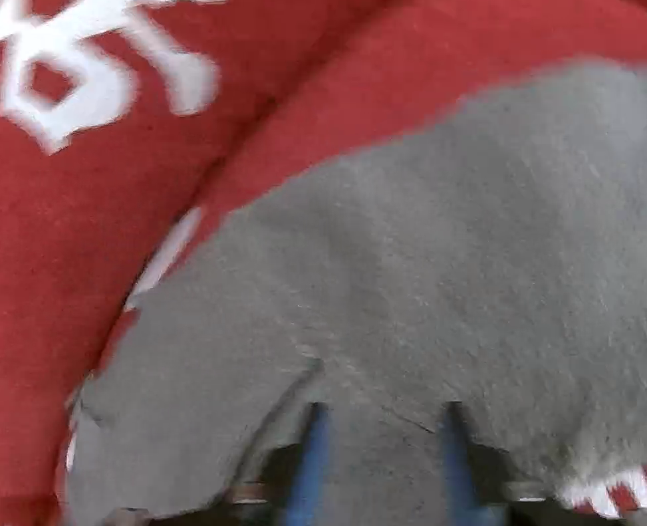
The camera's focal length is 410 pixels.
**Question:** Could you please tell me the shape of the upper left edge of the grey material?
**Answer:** A broad, uneven curve

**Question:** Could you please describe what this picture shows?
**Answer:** A close-up of soft grey fabric lying against red fabric with white markings, with the dark and blue tips of a gripper at the bottom edge.

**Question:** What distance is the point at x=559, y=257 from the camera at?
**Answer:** 12.7 cm.

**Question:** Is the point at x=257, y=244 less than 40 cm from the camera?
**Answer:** Yes.

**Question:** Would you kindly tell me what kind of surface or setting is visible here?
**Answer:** The view is filled with soft fabric, with no wider room visible.

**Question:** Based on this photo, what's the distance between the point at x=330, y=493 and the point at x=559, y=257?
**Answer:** 12.9 cm.

